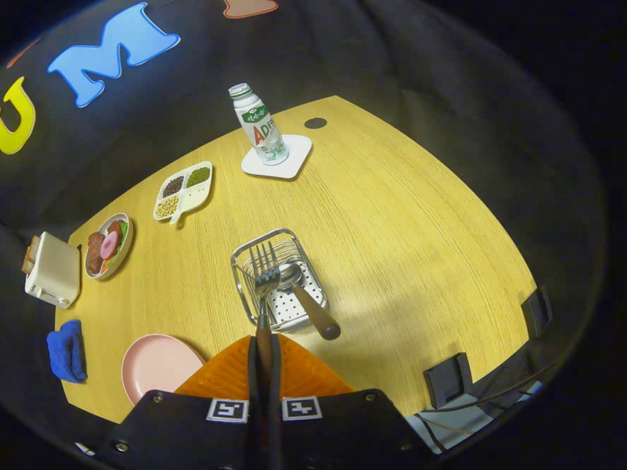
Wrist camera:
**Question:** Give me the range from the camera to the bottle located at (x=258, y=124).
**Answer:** 14.0 in

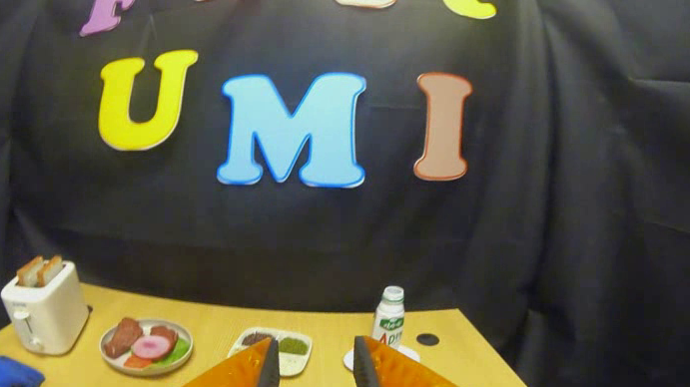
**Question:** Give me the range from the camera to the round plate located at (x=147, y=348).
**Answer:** 18.0 in

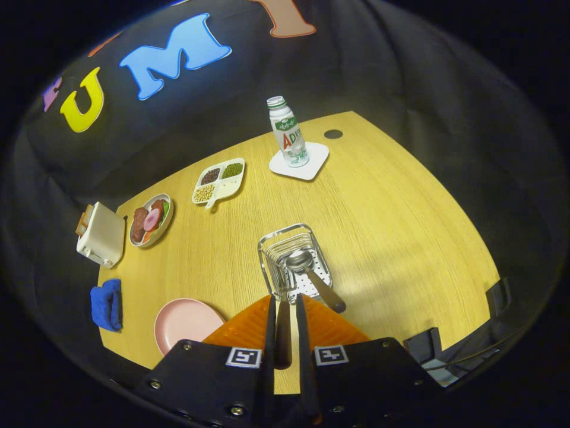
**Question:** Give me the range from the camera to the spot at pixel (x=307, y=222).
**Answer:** 14.2 in

